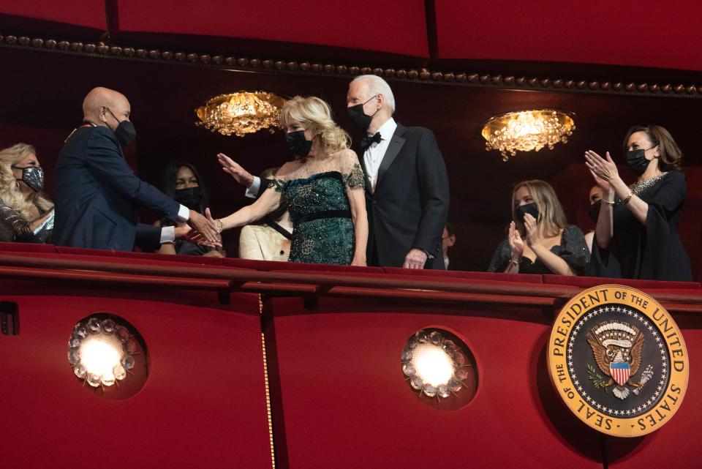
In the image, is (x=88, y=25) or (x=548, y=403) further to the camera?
(x=88, y=25)

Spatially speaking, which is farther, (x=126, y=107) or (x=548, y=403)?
(x=126, y=107)

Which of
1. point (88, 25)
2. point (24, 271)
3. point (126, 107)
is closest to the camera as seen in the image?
point (24, 271)

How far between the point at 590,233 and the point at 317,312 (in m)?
5.76

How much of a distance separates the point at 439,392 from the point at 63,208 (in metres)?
2.49

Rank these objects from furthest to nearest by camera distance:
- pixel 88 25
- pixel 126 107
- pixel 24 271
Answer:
pixel 88 25
pixel 126 107
pixel 24 271

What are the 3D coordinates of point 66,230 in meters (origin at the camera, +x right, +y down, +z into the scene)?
(-1.00, -0.01, 7.55)

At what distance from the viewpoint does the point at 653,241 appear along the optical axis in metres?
7.86

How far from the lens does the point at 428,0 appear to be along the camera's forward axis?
38.1 ft

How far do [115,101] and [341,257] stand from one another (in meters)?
1.08

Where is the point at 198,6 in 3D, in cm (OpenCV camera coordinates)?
(-76, -114, 1080)

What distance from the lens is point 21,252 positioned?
202 inches

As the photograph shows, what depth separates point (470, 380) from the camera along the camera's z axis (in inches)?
218

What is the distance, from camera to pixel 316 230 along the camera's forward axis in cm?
782

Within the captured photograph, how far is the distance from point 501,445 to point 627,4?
6561 mm

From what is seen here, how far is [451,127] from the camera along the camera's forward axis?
1371 cm

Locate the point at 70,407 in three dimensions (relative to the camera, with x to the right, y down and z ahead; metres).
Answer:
(-0.63, 0.39, 4.88)

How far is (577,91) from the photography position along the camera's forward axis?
12125mm

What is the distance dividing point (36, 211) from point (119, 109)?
1357 millimetres

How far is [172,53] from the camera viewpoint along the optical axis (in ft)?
36.3

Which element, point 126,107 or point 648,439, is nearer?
point 648,439

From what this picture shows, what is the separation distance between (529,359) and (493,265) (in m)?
3.72

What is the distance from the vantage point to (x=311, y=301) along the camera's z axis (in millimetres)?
5414
